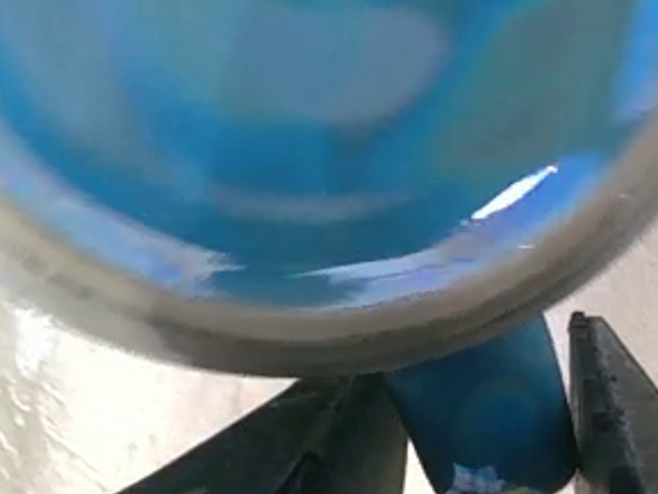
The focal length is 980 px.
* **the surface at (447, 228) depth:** 9.0cm
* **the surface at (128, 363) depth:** 21.6cm
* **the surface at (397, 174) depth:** 8.8cm
